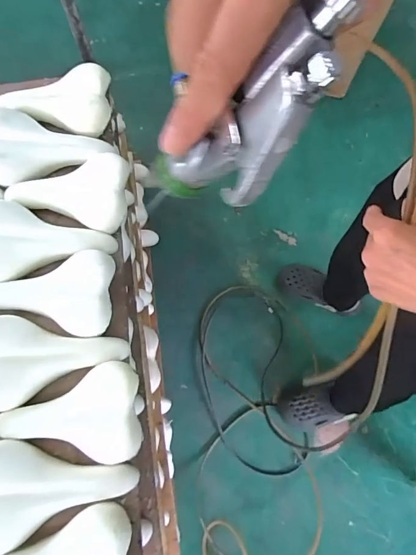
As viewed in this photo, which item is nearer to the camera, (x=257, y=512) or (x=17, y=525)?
(x=17, y=525)

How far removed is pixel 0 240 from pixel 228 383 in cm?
82.7

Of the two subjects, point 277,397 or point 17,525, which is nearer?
point 17,525

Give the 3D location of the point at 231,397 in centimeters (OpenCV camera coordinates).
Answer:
(8.1, 39.2, 128.9)

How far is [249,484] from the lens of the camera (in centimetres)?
120.8

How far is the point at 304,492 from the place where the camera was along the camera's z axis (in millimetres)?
1194

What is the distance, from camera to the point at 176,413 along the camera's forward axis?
1273mm

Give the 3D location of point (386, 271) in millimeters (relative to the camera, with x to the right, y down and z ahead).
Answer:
(165, -6, 351)

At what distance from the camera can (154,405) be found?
93.7cm

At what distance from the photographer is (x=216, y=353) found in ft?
4.388

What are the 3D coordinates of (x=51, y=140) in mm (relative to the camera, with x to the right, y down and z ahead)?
(-330, -292, 835)

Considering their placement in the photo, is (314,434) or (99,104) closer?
(99,104)

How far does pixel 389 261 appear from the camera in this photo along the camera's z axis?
0.345 meters

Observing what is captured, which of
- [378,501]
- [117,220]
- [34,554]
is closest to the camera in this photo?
[34,554]

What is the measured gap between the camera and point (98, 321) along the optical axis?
733 millimetres

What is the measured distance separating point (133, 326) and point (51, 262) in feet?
0.688

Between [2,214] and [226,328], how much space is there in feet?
2.602

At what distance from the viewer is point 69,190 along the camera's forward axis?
81.4 cm

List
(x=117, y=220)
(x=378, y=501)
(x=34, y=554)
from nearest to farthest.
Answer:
1. (x=34, y=554)
2. (x=117, y=220)
3. (x=378, y=501)

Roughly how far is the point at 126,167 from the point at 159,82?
38.40 inches

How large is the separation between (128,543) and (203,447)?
2.065ft

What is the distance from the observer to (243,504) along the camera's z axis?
1186 mm

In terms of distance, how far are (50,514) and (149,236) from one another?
2.454 feet
